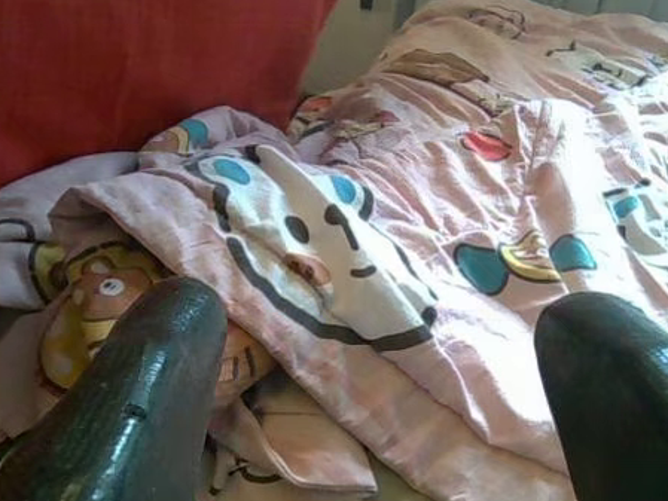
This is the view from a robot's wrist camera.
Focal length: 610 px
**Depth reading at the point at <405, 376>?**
Roughly 37.9 centimetres from the viewpoint.

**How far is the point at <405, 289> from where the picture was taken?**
Roughly 41.7 centimetres.

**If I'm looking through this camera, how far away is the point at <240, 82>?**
Depth: 67.0 centimetres.

